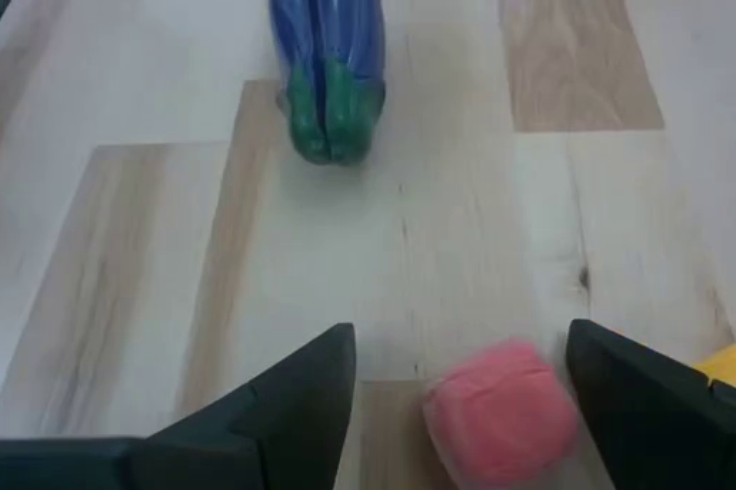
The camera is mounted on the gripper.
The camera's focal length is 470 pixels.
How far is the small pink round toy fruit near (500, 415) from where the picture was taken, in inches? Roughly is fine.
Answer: Close to 3 in.
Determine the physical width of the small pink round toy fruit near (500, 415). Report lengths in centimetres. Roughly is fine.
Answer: I'd put it at 3 cm.
